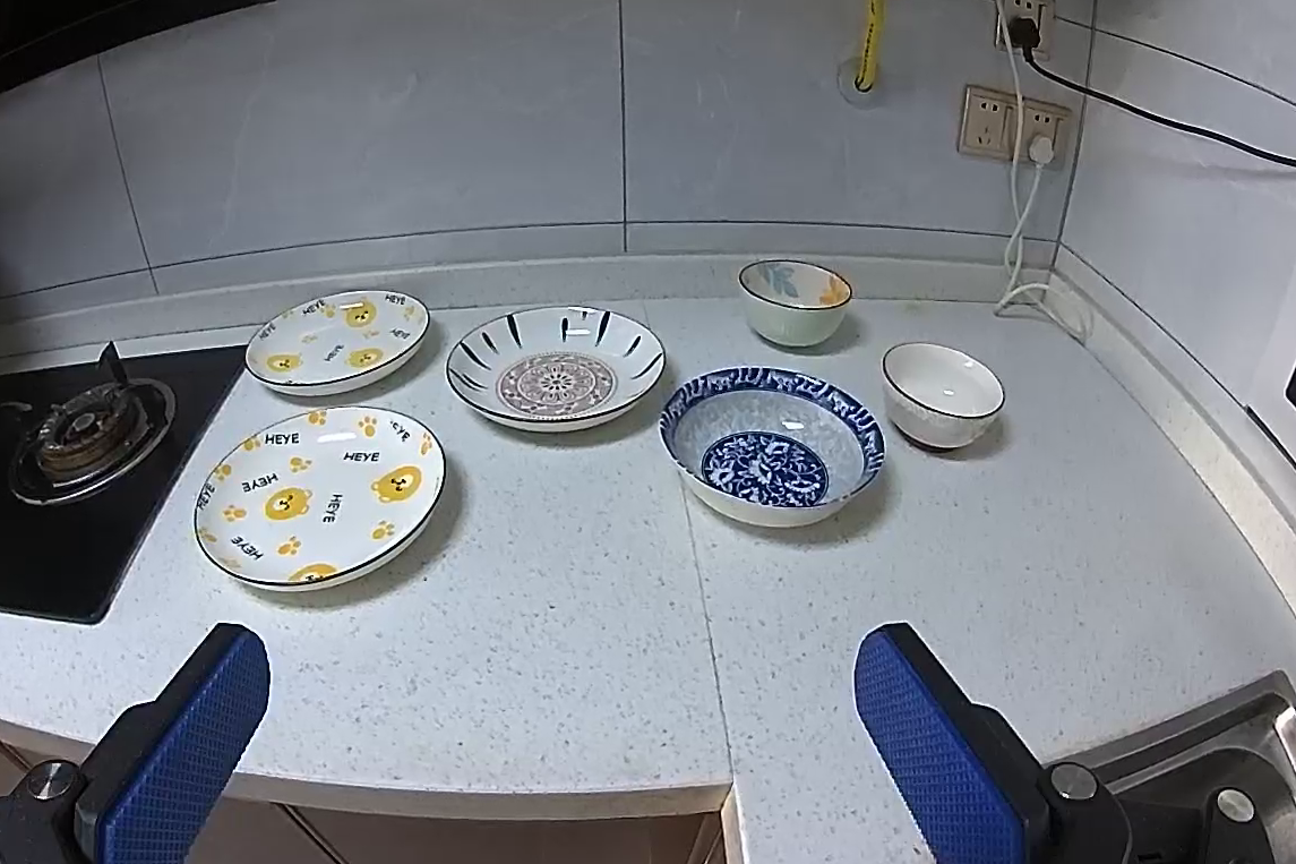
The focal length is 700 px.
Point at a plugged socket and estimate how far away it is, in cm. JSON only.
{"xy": [1024, 120], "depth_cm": 65.6}
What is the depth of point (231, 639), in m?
0.10
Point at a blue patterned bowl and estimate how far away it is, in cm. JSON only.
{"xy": [773, 445], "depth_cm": 54.1}
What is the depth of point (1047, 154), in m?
0.67
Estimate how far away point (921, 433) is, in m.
0.53
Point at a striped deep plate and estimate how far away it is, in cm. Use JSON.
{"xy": [556, 368], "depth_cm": 67.5}
